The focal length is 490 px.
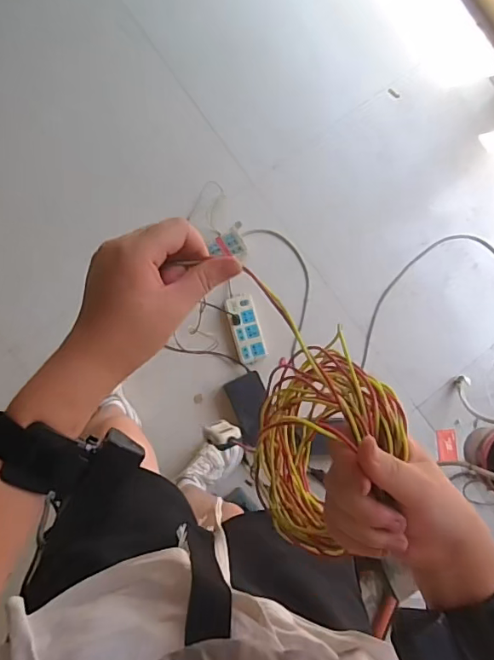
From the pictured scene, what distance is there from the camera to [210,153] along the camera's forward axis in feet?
4.342

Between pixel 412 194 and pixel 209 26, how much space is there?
722 mm

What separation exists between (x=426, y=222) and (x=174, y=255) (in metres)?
1.181

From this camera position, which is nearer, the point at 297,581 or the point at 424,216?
the point at 297,581

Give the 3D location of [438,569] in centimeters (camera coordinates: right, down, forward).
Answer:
(12.4, 15.5, 31.8)

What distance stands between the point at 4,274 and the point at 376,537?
1407mm

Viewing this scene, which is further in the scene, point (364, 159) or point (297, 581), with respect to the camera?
point (364, 159)

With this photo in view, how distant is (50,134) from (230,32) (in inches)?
22.23

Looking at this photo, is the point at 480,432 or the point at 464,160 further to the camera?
the point at 464,160

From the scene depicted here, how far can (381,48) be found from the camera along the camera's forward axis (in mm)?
1362

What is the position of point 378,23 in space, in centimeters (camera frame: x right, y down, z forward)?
(36.3, -84.5, 135.1)

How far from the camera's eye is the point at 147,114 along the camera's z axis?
132.5 centimetres

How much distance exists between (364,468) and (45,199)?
1368 millimetres

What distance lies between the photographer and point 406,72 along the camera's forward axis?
1364 millimetres

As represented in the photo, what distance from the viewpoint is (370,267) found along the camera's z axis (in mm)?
1344

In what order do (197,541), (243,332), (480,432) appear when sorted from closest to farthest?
(197,541) → (480,432) → (243,332)

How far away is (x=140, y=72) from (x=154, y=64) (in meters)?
0.047

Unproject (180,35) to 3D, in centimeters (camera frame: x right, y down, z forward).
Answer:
(-18.1, -80.5, 134.0)

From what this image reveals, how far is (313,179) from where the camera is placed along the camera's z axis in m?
1.348

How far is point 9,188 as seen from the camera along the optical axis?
136.4 centimetres

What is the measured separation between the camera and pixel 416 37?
135.9 cm

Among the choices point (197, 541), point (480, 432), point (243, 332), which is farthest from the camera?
point (243, 332)

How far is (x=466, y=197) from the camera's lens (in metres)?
1.365
